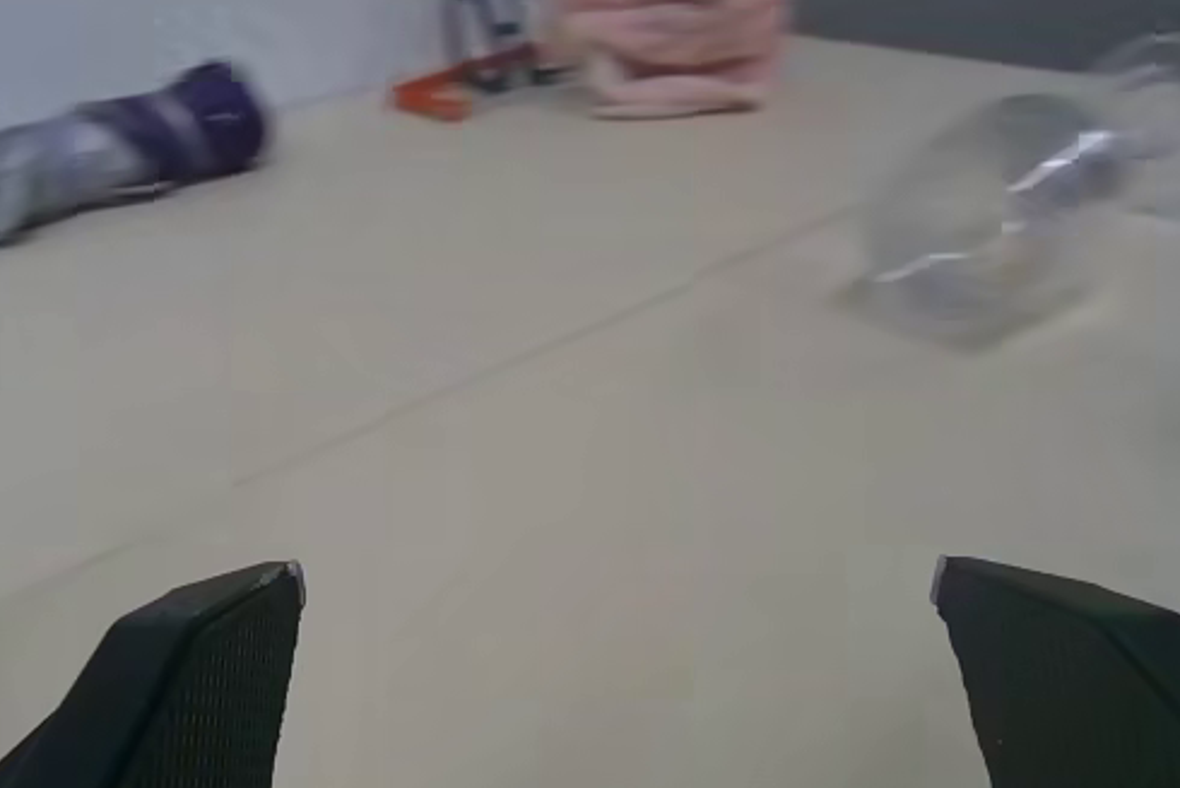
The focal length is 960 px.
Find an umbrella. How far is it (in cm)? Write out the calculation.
Pixel: (8, 167)
Endpoints: (3, 128), (33, 227)
Span in the image = √((33 − 3)² + (227 − 128)²) = 103 px
Actual span ≈ 4.7 cm
Distance from the camera = focal length × actual span ÷ span in the image = 960 × 4.7 ÷ 103 = 43.8 cm
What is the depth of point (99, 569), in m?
0.242
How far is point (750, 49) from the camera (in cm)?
53.5
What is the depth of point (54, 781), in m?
0.061
